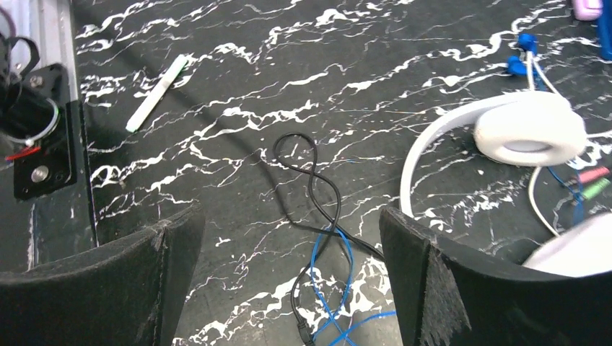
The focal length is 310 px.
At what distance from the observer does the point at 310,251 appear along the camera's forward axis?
0.32m

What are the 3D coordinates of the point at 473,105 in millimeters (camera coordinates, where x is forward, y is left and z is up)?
(308, -165, 70)

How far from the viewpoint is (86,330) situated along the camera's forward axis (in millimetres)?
69

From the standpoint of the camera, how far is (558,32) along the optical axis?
391 mm

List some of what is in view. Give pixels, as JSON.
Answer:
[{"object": "blue cord", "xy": [351, 268]}, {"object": "black cord", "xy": [317, 187]}]

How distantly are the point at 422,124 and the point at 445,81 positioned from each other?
69 millimetres

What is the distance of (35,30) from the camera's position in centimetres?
47.8

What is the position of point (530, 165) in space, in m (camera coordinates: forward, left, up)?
(0.320, -0.231, 0.011)

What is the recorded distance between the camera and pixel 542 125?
0.27 metres

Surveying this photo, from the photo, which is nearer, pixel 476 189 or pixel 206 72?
pixel 476 189

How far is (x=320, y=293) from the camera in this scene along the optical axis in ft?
0.98

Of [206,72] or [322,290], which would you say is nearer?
[322,290]

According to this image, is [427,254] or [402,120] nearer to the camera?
[427,254]

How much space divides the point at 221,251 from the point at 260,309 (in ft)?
0.23

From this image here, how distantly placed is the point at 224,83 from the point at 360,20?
8.06 inches

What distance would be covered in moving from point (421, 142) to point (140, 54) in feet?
1.30

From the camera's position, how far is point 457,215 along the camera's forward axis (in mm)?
316

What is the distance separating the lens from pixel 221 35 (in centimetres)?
43.8
